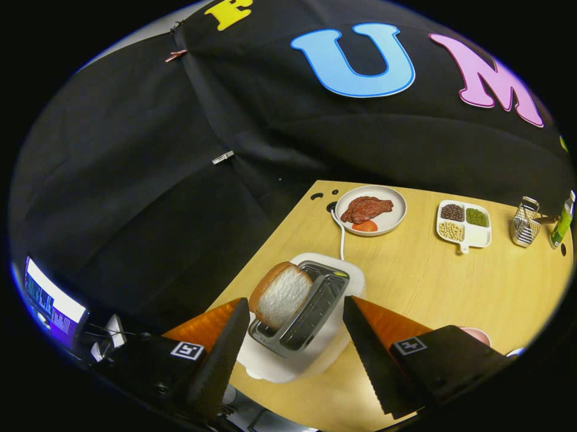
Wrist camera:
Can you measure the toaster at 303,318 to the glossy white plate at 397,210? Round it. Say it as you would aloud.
Forty-five centimetres.
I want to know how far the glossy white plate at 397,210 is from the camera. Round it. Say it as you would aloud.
Fifty centimetres.
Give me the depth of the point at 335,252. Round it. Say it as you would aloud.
Forty-eight centimetres.
